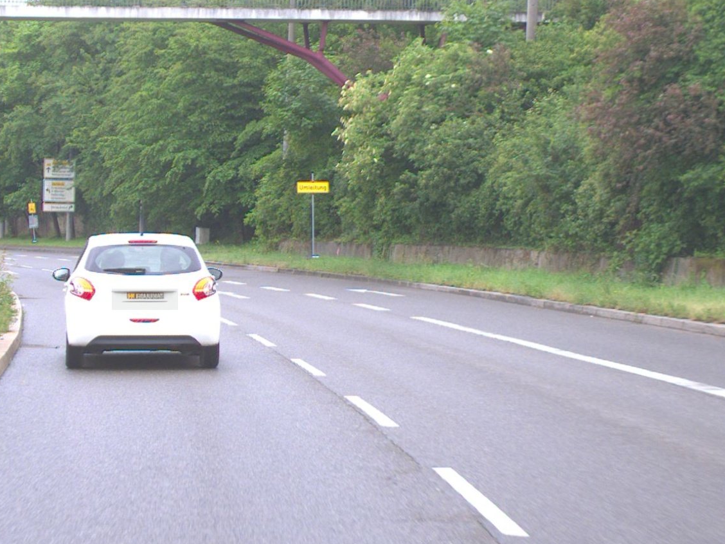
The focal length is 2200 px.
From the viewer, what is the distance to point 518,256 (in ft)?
180

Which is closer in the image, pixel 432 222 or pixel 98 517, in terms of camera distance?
pixel 98 517

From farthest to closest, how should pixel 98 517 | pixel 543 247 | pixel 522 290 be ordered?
pixel 543 247, pixel 522 290, pixel 98 517

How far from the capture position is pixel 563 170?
157 ft

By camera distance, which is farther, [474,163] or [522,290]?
[474,163]

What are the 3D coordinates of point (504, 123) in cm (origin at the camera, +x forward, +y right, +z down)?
(5526, 354, -370)

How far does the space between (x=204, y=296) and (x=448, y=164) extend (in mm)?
35057

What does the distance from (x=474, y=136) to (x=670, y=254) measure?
13.7m

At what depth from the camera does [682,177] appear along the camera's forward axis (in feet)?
132

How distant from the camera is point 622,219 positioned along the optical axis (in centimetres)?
4607

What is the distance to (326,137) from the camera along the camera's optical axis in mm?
79572

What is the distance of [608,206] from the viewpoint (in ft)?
150

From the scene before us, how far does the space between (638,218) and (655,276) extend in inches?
61.6

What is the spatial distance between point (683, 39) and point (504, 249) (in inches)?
638

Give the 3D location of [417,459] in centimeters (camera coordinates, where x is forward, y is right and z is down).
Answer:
(1473, 37, 124)

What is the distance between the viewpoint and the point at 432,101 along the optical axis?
57.8 metres

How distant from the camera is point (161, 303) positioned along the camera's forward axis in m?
22.7

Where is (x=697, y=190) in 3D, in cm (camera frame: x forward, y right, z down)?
(4190, 631, -153)

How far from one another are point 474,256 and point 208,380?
3706cm

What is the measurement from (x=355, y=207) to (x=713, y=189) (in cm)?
3708

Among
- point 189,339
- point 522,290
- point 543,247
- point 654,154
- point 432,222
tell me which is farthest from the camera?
point 432,222

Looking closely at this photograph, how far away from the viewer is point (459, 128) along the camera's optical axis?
5717 centimetres

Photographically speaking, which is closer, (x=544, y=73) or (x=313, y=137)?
(x=544, y=73)
